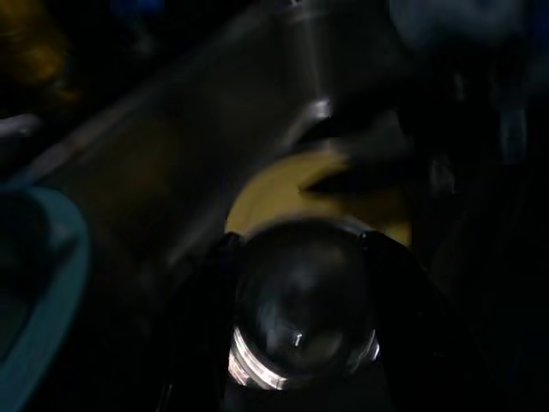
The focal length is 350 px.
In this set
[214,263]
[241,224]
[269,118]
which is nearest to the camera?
[214,263]

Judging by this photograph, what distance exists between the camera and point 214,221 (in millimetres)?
450

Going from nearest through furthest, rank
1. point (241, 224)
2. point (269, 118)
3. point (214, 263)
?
point (214, 263) < point (241, 224) < point (269, 118)

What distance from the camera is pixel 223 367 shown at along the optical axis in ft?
0.227

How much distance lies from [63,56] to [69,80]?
0.026 meters

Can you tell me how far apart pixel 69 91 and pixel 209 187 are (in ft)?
0.648

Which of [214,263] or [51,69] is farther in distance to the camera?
[51,69]

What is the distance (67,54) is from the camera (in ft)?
1.327

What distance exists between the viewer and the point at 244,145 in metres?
0.478

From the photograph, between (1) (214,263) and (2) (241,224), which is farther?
(2) (241,224)

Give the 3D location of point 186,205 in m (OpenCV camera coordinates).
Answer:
(-0.111, 0.002, 0.423)

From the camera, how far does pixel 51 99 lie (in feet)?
1.294

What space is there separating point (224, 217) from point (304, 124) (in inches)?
7.74

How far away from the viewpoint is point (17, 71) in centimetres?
37.3

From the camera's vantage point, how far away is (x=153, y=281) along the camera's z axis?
0.368 metres

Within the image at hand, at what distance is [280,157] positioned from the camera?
51.3 centimetres

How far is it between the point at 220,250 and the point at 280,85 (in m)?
0.452

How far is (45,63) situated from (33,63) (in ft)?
0.037

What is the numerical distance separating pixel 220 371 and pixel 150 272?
0.336 metres

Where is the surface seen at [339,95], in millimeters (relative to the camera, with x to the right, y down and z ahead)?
(96, -170, 549)

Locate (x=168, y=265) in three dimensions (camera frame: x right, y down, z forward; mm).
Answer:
(-125, 71, 395)

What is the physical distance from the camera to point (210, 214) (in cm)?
44.8

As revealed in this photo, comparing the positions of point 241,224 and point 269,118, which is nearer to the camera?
point 241,224
